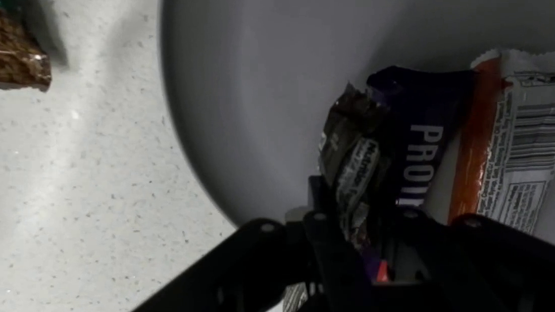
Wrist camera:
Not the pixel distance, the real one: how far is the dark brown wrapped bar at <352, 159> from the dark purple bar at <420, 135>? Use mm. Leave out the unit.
38
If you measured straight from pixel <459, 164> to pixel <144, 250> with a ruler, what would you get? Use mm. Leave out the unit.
182
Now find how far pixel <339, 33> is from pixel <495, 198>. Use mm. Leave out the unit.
102
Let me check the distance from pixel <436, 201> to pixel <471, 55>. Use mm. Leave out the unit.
71
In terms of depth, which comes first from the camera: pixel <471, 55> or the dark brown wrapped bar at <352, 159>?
dark brown wrapped bar at <352, 159>
